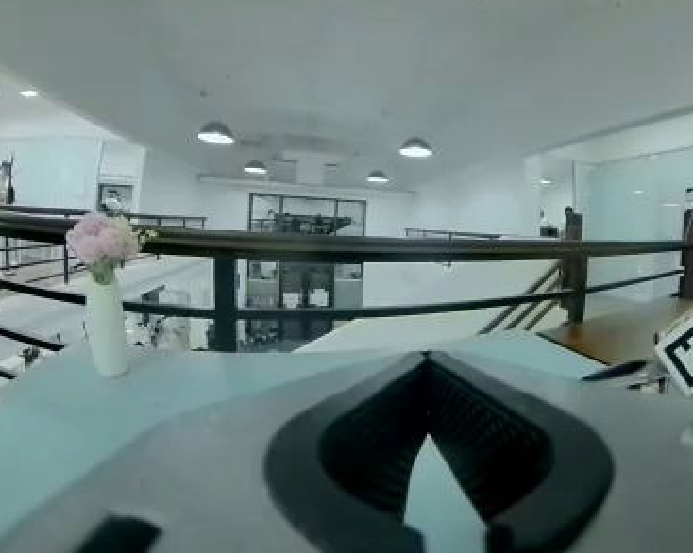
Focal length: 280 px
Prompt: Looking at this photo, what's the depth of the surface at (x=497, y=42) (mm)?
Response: Roughly 2551 millimetres.

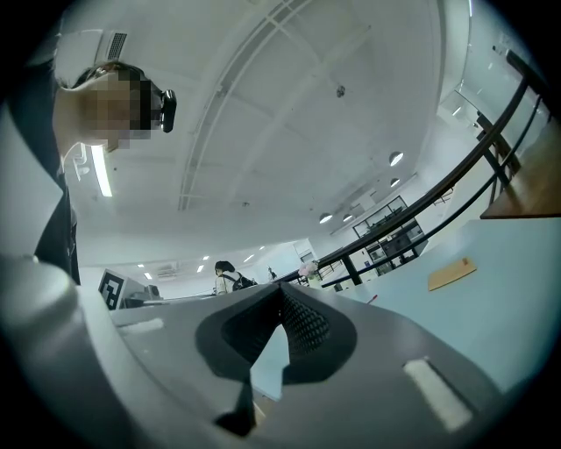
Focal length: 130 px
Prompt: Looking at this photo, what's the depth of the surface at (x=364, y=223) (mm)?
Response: Roughly 6769 millimetres.

